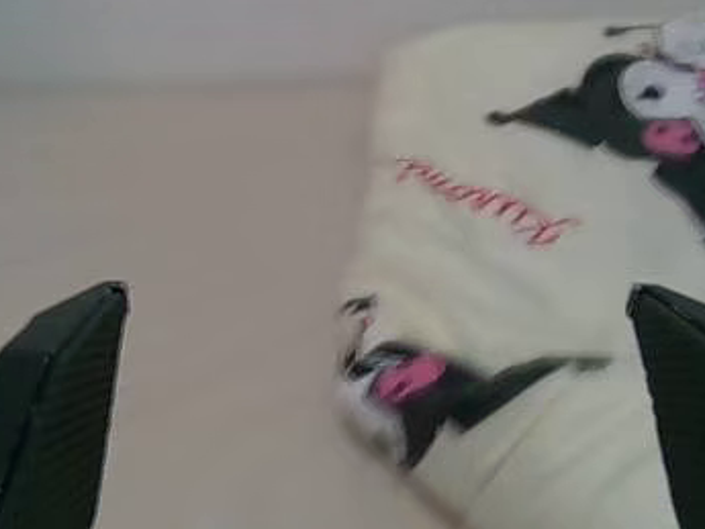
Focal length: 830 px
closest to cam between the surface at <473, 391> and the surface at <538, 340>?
surface at <473, 391>

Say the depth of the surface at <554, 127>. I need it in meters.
0.686

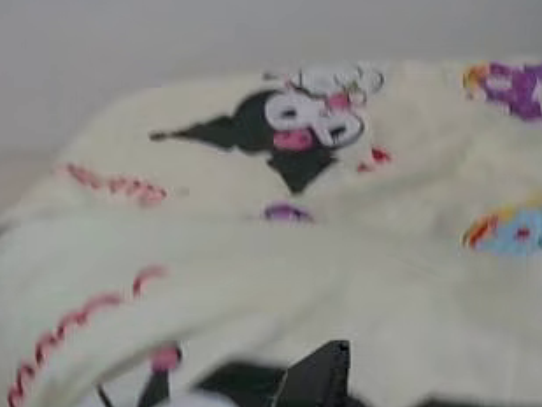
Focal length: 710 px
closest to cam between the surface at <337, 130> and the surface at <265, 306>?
surface at <265, 306>

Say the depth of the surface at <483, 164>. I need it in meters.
0.647

